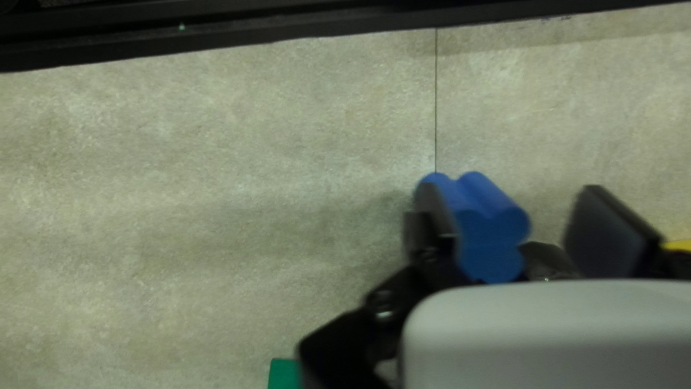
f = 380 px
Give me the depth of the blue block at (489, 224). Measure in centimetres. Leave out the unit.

15.1

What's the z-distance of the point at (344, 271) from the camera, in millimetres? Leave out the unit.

206

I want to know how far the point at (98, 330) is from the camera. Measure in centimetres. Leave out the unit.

21.0

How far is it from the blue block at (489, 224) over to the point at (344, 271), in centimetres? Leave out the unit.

8.4

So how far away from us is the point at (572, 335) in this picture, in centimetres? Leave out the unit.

7.0

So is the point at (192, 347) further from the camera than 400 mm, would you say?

No

